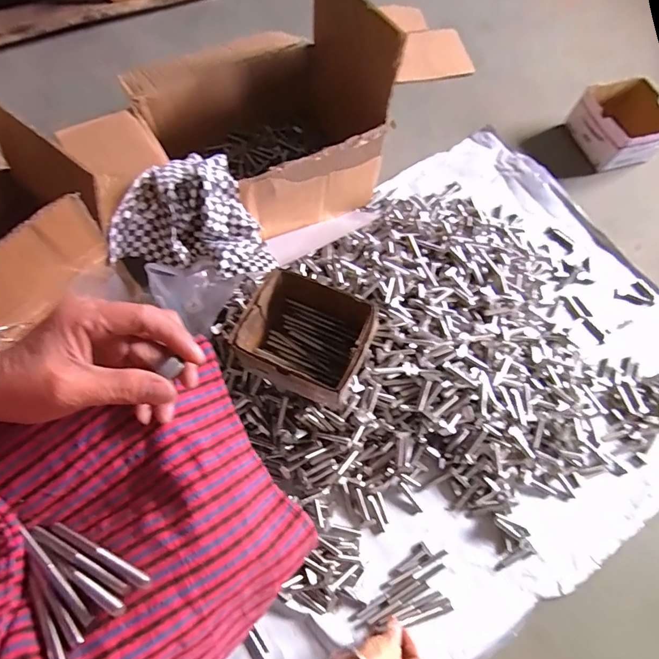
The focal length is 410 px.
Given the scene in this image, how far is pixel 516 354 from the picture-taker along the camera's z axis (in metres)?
0.647

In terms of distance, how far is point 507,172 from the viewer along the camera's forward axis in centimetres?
87.9

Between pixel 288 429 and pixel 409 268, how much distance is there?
1.025 ft

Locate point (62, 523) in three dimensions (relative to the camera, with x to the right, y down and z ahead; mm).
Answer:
(-184, 134, 267)

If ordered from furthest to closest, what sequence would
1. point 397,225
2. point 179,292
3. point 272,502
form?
point 397,225 > point 179,292 > point 272,502

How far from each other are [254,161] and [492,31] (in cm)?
78.7

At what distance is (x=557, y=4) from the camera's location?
3.739 feet

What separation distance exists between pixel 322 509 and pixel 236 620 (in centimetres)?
32.3

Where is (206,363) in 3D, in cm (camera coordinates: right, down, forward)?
(-9.5, 2.7, 31.0)

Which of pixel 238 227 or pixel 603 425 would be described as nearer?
pixel 238 227

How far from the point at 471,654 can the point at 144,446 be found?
527 millimetres

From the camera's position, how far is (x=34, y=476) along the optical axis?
0.829 feet

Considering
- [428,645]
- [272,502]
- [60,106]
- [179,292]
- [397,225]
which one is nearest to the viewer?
[272,502]

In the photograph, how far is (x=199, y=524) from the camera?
0.249m

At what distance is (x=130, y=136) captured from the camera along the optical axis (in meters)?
0.642

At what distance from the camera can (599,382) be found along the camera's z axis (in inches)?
27.46

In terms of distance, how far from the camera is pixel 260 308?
53.0 cm

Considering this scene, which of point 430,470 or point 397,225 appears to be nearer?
point 430,470

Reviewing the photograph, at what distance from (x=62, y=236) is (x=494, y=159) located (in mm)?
814

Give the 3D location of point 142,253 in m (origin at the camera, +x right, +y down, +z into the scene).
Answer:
(-0.268, -0.107, 0.577)

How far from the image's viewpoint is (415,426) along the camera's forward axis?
60.6 cm

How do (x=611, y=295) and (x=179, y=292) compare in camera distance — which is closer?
(x=179, y=292)

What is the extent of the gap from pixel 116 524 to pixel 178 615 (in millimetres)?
71
